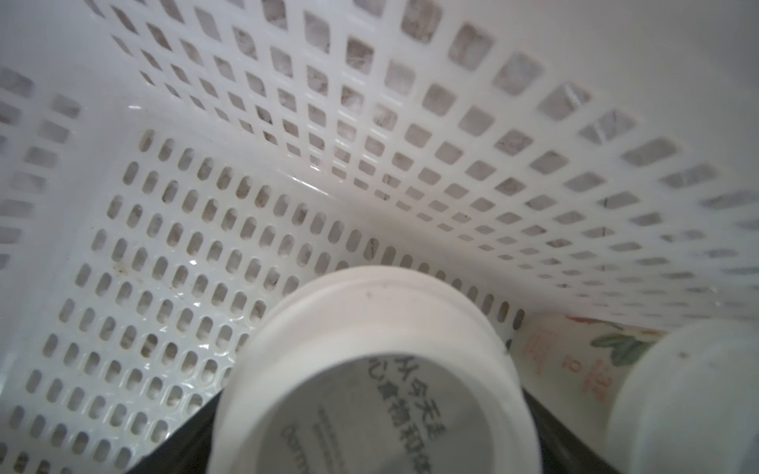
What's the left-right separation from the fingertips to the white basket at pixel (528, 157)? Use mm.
right by 39
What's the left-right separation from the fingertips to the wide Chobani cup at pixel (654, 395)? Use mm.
right by 76
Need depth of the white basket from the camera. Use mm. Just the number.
68
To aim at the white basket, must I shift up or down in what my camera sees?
up
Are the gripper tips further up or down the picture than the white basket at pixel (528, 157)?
down
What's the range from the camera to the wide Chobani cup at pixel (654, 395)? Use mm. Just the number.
72
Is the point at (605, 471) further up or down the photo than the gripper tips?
down
